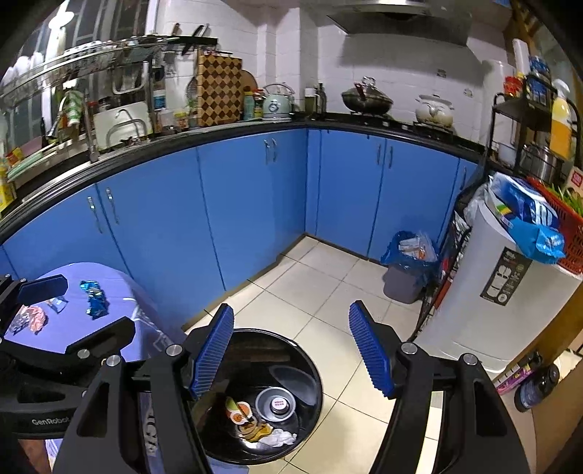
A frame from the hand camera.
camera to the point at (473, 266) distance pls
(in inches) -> Roughly 15.0 inches
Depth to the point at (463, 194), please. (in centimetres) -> Roughly 75.3 centimetres
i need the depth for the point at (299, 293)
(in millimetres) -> Roughly 1121 millimetres
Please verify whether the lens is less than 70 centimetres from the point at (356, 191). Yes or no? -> No
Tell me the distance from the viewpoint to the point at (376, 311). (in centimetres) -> Roughly 101.0 centimetres
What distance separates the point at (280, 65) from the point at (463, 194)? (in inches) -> Roughly 57.8 inches
